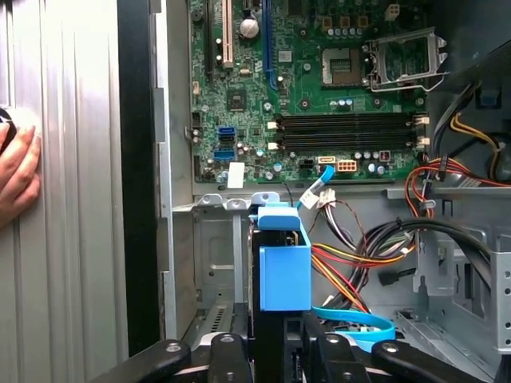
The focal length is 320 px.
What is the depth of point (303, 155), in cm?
32.7
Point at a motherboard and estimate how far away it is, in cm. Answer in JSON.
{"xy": [306, 85], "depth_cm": 32.8}
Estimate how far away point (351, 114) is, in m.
0.321
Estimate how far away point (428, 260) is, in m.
0.285
